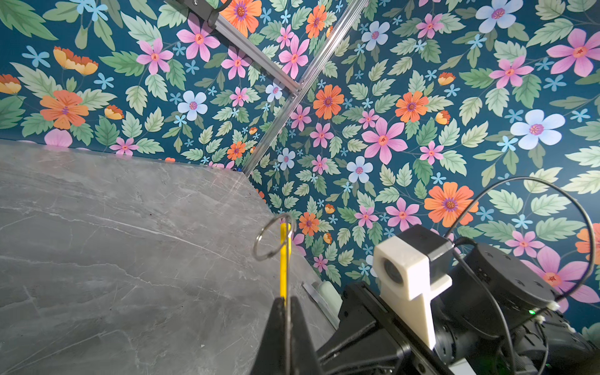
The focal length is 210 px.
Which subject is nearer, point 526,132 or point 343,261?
point 526,132

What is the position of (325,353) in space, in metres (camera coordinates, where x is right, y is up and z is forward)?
(0.011, -0.047, 0.064)

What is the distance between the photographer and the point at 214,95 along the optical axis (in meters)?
0.638

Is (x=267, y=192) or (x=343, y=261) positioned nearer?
(x=343, y=261)

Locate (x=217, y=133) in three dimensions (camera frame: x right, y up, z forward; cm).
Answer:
(-24.9, 18.5, 73.9)

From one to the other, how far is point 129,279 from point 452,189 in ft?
2.560

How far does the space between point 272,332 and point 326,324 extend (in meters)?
0.599

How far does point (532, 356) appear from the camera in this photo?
212mm

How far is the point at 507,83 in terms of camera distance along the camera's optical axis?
0.521 metres

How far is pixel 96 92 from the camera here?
17.96 inches

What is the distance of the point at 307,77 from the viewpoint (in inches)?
31.49

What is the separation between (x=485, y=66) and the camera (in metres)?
0.544

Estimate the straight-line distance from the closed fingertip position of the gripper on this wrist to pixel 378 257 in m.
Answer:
0.100

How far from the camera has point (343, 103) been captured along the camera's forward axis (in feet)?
2.460

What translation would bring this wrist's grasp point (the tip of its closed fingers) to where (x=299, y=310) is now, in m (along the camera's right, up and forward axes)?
(0.005, 0.006, -0.011)

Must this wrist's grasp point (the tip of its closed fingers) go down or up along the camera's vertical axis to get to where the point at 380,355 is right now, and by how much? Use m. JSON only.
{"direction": "down", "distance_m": 0.065}

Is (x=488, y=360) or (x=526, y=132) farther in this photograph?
(x=526, y=132)

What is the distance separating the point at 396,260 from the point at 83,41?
23.95 inches

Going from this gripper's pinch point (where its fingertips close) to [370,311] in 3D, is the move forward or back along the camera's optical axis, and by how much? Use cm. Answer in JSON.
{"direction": "forward", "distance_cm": 9.5}

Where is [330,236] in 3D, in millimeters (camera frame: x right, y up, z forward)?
(157, -164, 780)

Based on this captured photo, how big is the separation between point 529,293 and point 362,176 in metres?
0.562

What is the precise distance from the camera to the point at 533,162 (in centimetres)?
49.9

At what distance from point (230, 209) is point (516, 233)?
2.523 feet

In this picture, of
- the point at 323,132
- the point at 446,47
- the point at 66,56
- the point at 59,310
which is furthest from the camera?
the point at 323,132

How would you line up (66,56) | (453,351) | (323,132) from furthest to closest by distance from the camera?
(323,132) → (66,56) → (453,351)

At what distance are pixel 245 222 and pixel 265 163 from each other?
1.082 ft

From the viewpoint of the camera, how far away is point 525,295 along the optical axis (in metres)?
0.172
